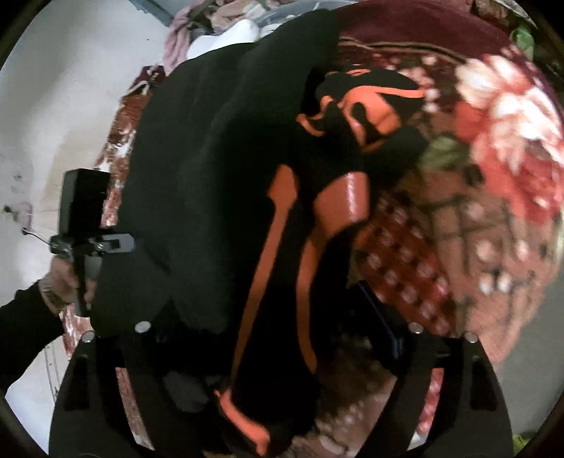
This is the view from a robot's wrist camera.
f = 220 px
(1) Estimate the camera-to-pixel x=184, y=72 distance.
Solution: about 123 millimetres
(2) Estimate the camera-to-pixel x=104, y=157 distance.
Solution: about 720 millimetres
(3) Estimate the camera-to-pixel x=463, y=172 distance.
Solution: about 85 millimetres
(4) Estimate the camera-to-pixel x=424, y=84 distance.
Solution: about 90 millimetres
